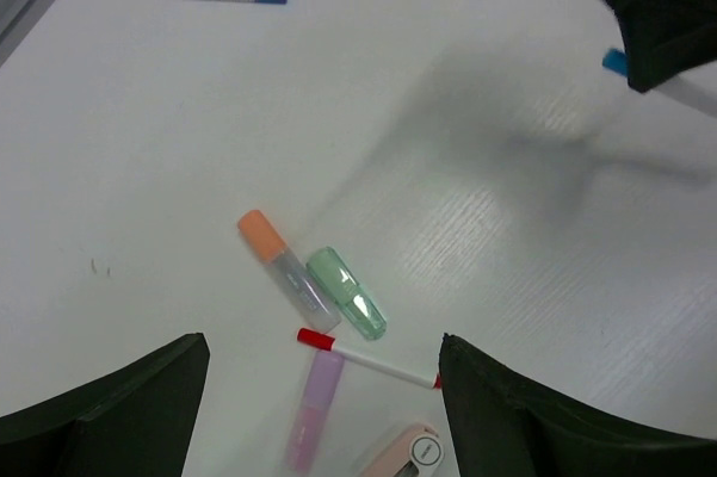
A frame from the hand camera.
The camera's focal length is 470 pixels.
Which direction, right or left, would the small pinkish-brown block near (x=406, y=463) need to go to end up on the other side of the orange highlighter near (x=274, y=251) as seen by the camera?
left

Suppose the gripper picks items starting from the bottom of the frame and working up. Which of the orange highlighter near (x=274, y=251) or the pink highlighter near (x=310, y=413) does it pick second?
the orange highlighter

